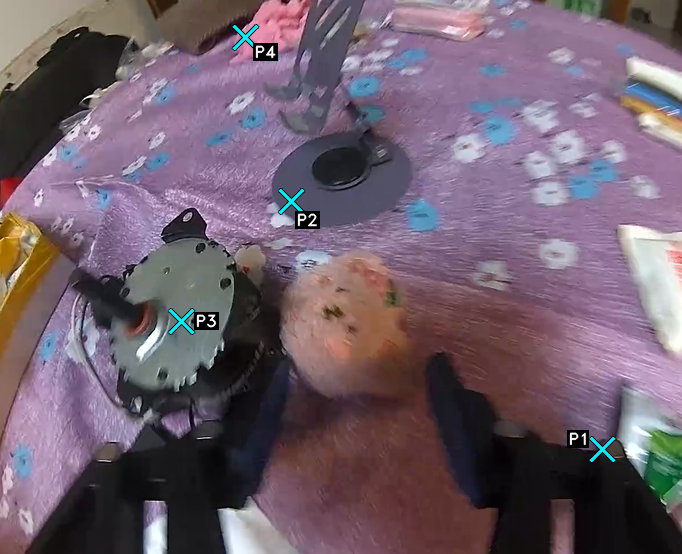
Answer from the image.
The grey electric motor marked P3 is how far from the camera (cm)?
10.8 centimeters
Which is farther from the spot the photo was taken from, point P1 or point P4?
point P4
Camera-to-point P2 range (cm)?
18.7 centimeters
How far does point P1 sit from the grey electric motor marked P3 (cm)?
12.9 centimeters
